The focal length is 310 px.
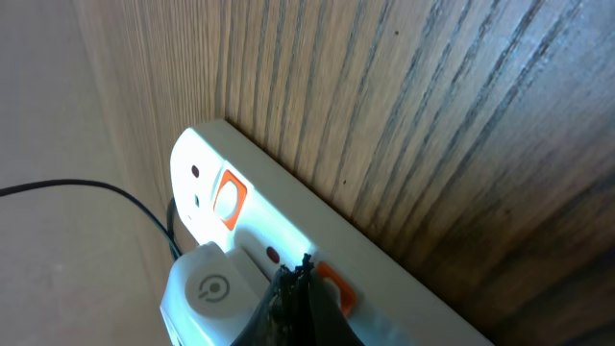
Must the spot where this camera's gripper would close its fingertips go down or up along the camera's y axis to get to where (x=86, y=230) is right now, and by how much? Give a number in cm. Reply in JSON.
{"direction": "down", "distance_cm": 5.0}

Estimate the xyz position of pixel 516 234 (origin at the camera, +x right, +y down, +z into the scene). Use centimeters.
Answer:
(5.0, 1.5, 7.2)

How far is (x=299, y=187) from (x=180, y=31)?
0.105 metres

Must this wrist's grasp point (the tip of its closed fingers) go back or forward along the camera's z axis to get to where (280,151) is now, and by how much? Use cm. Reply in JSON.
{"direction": "forward", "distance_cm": 3.5}

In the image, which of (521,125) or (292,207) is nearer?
(521,125)

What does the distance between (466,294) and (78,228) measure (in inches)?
20.09

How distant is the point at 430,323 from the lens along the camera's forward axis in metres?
0.086

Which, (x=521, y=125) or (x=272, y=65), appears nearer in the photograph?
(x=521, y=125)

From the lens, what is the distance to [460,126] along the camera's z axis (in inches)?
2.89

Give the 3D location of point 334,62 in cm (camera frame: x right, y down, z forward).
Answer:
(0.9, -3.3, 9.4)

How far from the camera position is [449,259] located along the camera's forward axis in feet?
0.289

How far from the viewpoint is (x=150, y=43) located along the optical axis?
19.0 centimetres

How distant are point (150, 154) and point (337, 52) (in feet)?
0.758

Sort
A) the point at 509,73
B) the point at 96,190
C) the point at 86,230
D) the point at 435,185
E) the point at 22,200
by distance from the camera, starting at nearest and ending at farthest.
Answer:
the point at 509,73, the point at 435,185, the point at 22,200, the point at 96,190, the point at 86,230

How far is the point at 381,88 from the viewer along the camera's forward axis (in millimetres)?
85

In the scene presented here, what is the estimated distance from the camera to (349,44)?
88 millimetres

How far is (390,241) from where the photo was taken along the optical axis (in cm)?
10.2

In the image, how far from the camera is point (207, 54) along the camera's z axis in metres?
0.146

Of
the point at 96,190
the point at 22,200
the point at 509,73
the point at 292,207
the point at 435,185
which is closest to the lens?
the point at 509,73

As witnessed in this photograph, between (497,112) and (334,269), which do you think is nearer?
(497,112)

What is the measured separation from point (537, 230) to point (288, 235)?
7.0 centimetres

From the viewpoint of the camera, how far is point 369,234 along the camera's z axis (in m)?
0.108

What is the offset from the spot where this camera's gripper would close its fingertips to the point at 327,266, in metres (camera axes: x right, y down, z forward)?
(0.007, -0.005, 0.005)

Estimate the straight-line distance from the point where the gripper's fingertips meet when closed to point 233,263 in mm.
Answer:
29

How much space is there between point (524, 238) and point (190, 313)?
92mm

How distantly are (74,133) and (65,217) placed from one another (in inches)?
5.17

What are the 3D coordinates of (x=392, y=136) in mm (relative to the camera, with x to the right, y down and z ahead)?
(25, -10, 88)
